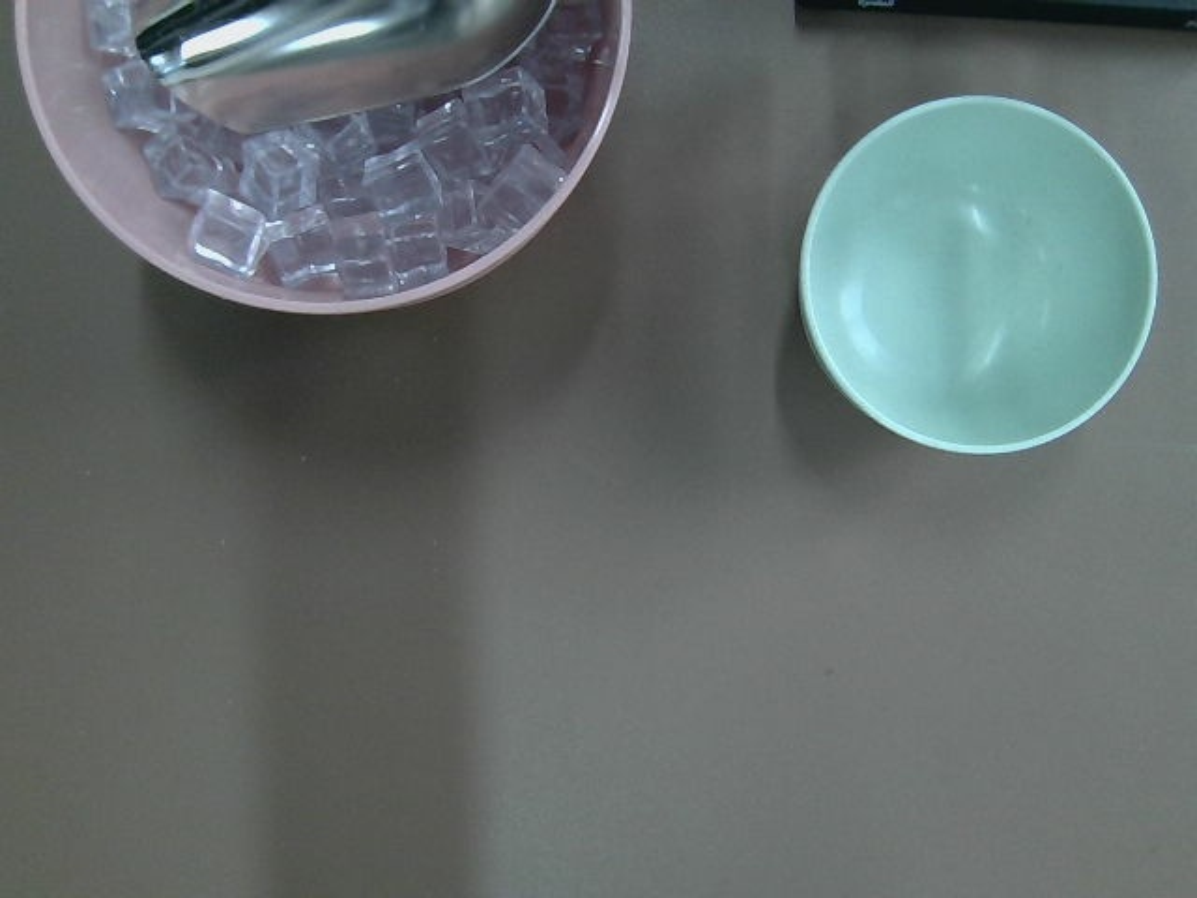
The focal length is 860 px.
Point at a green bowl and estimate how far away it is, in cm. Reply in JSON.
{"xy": [979, 251], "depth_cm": 37.0}
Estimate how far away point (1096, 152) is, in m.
0.328
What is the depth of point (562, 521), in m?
0.372
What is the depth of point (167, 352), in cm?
36.9
